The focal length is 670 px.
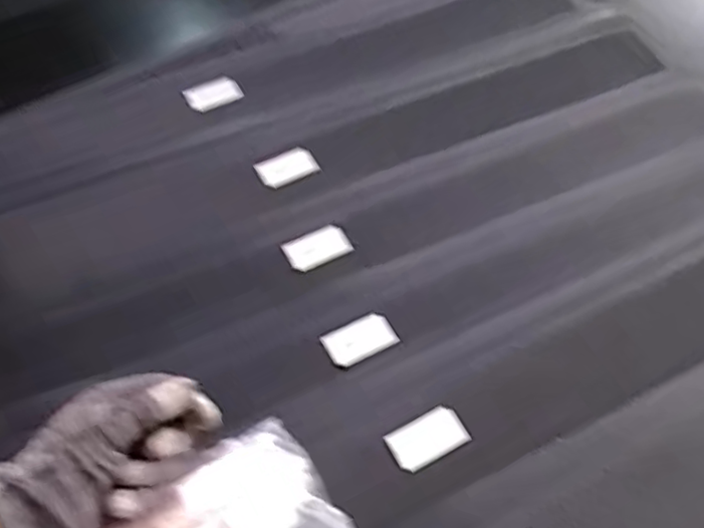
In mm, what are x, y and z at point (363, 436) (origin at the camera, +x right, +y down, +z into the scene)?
(8, 122, 479)

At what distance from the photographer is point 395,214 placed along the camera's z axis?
1.990 ft

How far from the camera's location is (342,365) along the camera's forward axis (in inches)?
20.50

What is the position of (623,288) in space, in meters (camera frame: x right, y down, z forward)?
(0.218, 0.020, 0.548)

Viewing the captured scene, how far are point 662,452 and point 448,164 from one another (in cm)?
30.3

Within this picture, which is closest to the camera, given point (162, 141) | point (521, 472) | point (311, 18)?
point (521, 472)

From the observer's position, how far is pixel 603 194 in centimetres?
60.6

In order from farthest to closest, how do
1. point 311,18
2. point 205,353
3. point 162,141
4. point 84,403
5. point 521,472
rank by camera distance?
point 311,18, point 162,141, point 205,353, point 521,472, point 84,403

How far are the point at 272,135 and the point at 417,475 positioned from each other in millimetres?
357

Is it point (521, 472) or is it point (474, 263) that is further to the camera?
point (474, 263)

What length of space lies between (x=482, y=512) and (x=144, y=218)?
1.233ft

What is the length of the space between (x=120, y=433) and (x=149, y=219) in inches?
9.63

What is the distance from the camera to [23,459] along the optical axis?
0.395 meters

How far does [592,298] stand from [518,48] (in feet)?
0.908

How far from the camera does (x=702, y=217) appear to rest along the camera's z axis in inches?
22.96

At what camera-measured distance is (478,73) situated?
0.676 metres

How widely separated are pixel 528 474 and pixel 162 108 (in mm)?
471

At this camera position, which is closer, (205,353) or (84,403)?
(84,403)

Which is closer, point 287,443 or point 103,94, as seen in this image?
point 287,443

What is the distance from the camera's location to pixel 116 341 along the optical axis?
548 mm

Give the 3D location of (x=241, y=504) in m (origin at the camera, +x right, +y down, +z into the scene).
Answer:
(-0.073, 0.158, 0.441)

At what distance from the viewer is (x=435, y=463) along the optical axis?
1.547ft

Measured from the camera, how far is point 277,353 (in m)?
0.527
